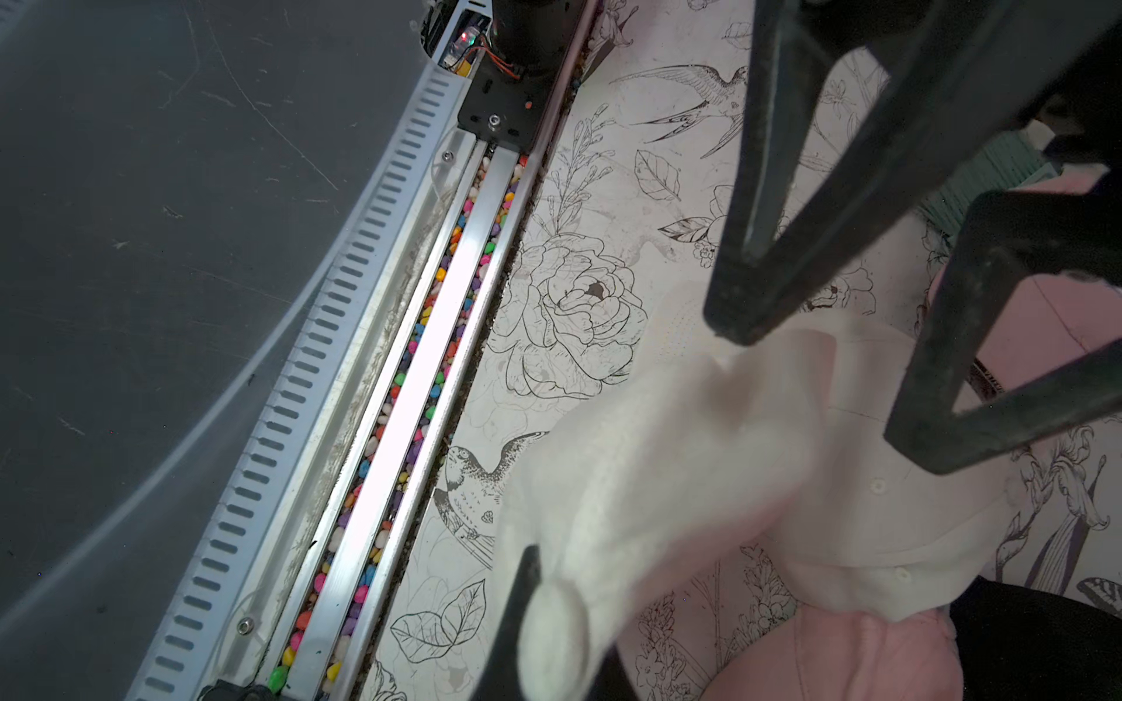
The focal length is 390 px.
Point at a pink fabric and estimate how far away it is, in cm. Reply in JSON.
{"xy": [827, 655], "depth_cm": 25.0}
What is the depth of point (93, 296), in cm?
29.8
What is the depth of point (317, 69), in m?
0.360
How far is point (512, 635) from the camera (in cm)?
6.6
